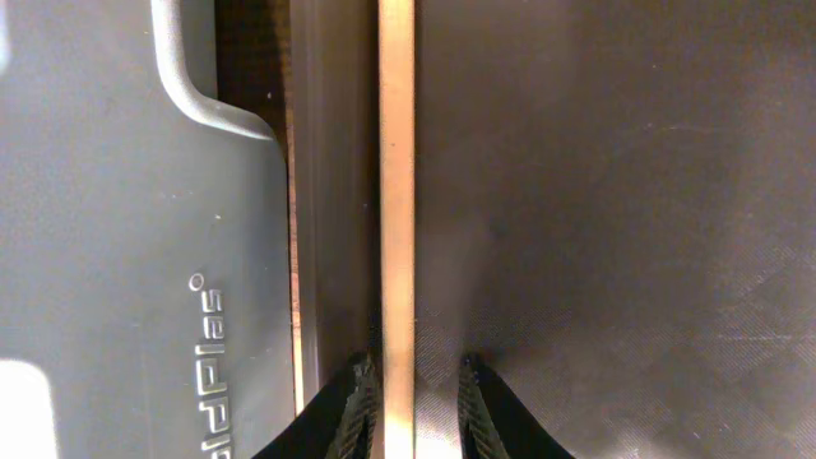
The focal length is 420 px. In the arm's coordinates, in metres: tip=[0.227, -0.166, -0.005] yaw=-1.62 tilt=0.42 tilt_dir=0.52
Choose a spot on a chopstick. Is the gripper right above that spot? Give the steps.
Chopstick: pixel (398, 191)
Where the gripper would land: (412, 367)
Offset right in the image ≈ -0.004 m
Offset up in the image ≈ 0.042 m
Image right, in the arm's axes = (cos(yaw), sin(yaw)) = (cos(-1.62), sin(-1.62)) = (-0.049, -0.999)
Image up, in the arm's axes = (-sin(yaw), cos(yaw)) = (0.999, -0.049)
Move = offset right × image right + offset up × image up = -0.004 × (-0.049, -0.999) + 0.042 × (0.999, -0.049) = (0.042, 0.002) m
Target = tip + move = (0.227, -0.166) + (0.042, 0.002) = (0.269, -0.164) m
Length of the move = √(0.042² + 0.002²) = 0.042 m
Lined up (within 0.02 m)? 0.042 ≥ 0.02, so no
